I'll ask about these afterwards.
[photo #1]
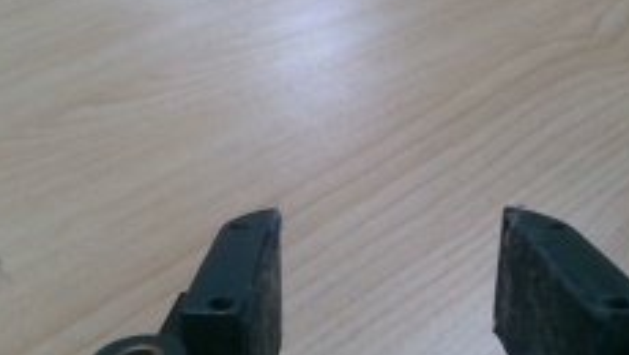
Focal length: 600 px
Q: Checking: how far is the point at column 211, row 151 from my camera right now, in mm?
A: 253 millimetres
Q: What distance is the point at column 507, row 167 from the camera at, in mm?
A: 241 millimetres
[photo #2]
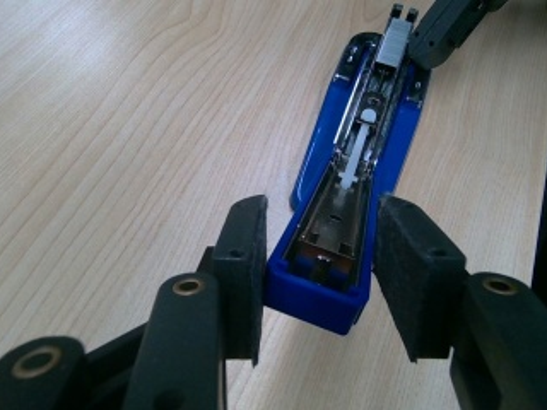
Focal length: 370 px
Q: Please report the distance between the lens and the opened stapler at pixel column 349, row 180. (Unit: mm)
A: 157 millimetres
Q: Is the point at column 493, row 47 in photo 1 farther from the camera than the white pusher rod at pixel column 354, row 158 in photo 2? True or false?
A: true
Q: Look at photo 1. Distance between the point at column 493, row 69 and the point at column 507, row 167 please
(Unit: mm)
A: 65 millimetres
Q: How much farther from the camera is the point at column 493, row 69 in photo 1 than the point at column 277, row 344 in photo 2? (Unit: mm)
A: 115 millimetres
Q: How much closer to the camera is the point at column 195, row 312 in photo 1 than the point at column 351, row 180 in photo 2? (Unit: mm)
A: 83 millimetres
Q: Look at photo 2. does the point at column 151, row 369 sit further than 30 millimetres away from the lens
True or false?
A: true
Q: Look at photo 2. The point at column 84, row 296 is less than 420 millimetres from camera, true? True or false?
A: true
